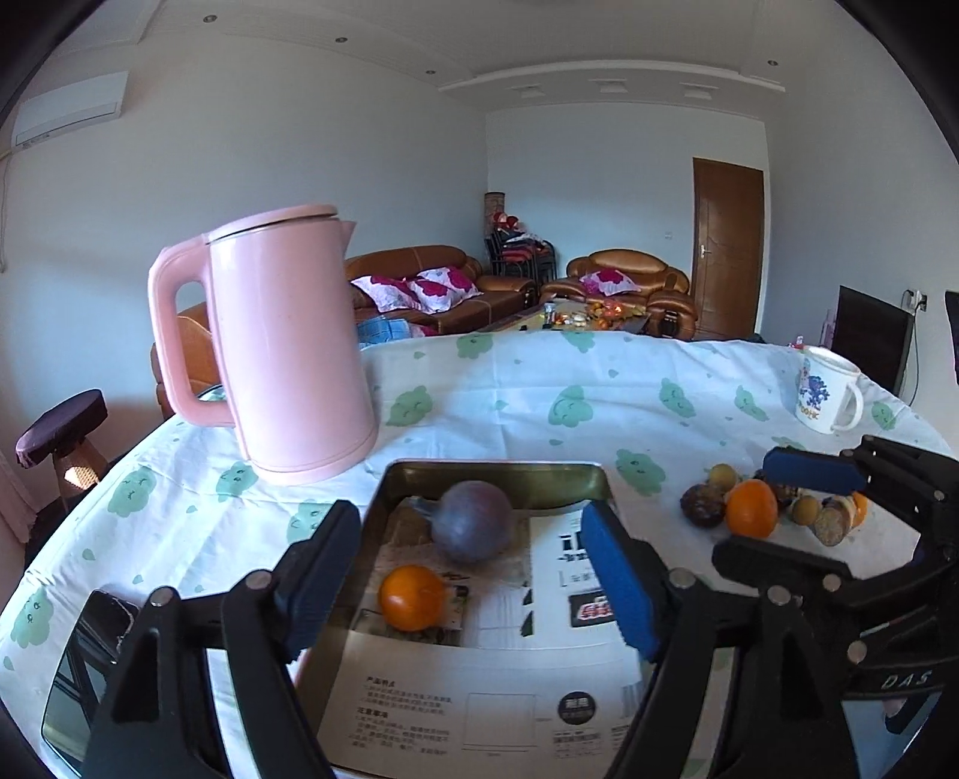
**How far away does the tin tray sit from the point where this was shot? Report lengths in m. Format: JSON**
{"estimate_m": 0.243}

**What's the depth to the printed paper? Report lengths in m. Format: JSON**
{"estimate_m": 0.140}

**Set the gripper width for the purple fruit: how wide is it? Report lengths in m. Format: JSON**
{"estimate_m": 0.049}

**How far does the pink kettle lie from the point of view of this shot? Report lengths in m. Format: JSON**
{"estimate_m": 0.260}

